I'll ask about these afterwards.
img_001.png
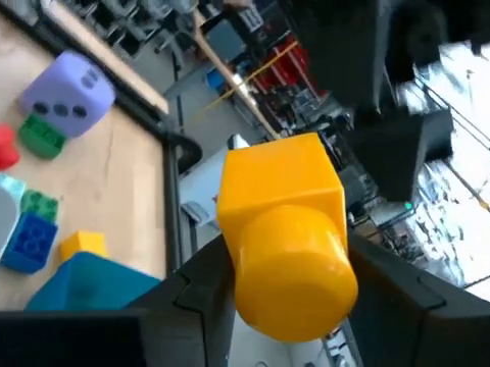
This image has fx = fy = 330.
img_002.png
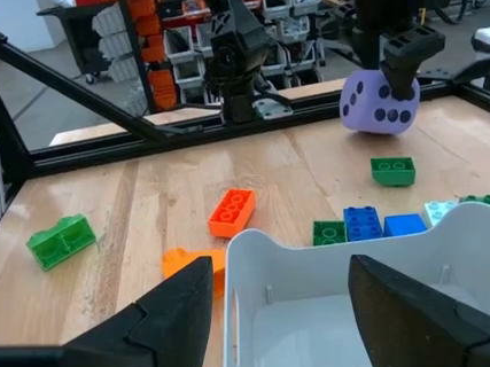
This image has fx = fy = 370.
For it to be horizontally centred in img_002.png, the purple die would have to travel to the left.
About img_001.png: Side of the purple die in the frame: left.
